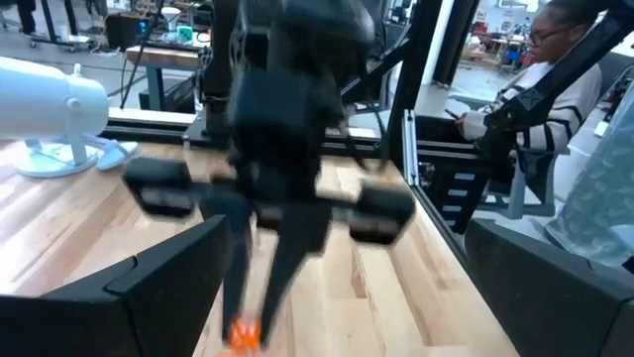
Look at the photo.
remaining end effector advance to the die seen at (x=243, y=335) = 5 centimeters.
the die seen at (x=243, y=335) lateral side relative to the gripper = Left.
the die seen at (x=243, y=335) vertical displacement from fingertip boresight, wrist camera = 9 centimeters down.
